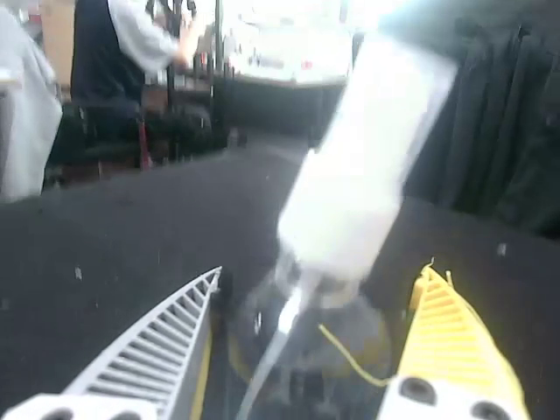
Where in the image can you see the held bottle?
(360, 165)

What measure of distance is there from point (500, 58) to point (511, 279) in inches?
10.92

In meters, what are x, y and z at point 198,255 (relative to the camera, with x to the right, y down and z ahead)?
(-0.055, 0.040, 0.307)

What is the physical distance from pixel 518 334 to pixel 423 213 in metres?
0.193

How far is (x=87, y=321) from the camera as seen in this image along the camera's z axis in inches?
9.00

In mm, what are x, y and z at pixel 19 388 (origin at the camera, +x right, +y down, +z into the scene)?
(-112, 82, 178)

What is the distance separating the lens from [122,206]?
0.377 m

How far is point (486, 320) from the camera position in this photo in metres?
0.266

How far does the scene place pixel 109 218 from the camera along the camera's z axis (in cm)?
35.3

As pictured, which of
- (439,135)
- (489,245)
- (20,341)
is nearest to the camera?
(20,341)

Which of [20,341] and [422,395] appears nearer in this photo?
[422,395]

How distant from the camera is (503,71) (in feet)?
1.505

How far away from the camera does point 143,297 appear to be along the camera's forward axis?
255 mm

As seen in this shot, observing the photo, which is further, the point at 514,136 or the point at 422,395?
the point at 514,136

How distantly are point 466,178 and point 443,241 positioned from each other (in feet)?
0.570

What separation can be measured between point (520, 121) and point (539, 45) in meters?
0.085

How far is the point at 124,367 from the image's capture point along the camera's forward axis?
0.084 metres

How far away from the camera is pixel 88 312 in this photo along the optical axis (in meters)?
0.236
